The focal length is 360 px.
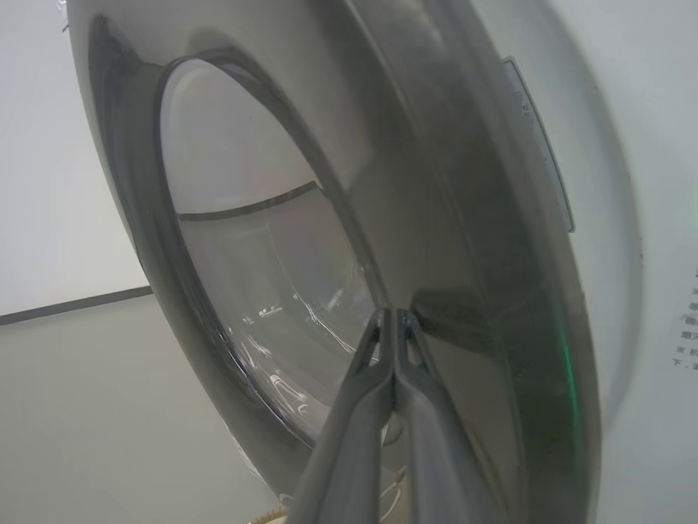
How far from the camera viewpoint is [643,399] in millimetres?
151

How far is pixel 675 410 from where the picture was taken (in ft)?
0.447

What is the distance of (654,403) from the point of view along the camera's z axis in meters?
0.146

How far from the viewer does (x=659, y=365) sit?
139mm

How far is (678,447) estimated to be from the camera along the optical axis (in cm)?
14.0

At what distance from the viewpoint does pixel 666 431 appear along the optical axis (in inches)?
5.59

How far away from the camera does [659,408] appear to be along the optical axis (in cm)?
14.4
